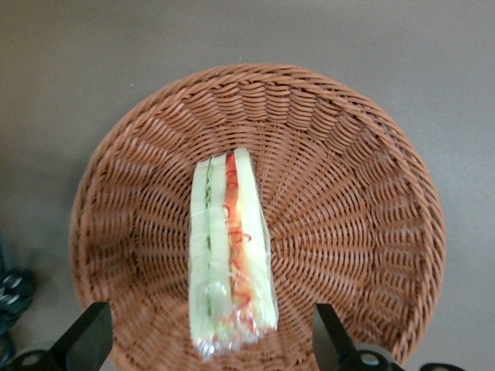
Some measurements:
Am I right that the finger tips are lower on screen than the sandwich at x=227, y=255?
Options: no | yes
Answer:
yes
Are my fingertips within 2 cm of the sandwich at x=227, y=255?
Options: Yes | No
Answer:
No
